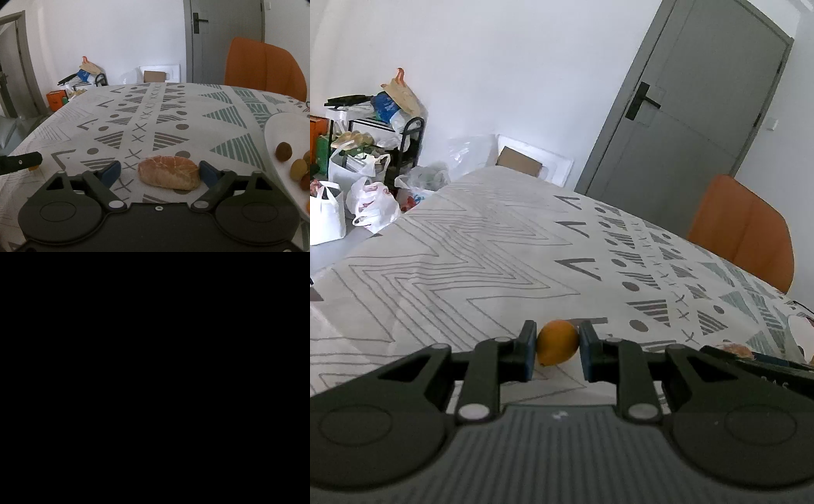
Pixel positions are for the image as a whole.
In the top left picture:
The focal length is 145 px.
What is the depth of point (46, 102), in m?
2.028
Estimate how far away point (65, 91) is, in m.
1.705
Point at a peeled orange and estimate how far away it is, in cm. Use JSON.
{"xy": [169, 172], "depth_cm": 13.6}
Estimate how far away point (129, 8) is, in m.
1.159
